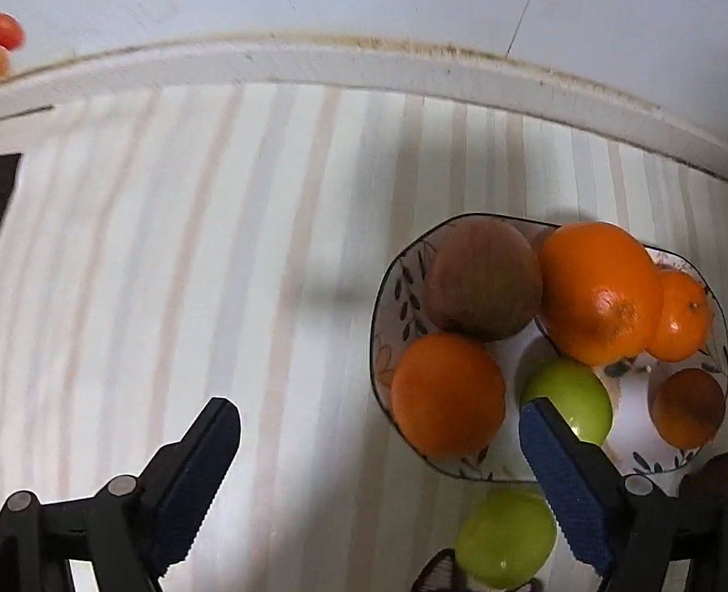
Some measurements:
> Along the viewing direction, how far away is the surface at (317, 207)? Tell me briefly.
About 25.9cm from the camera.
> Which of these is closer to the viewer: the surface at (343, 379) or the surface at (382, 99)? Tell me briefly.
It's the surface at (343, 379).
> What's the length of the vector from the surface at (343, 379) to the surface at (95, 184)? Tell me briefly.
Around 24.7cm.
